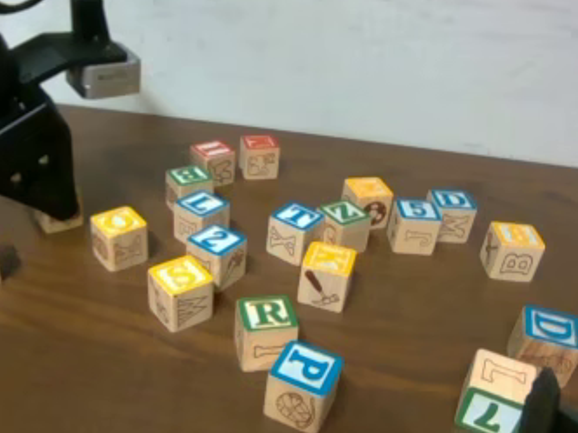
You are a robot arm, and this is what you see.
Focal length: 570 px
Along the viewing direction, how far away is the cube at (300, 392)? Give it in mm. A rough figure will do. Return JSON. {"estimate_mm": 272}
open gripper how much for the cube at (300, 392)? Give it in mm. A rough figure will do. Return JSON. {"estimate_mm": 32}
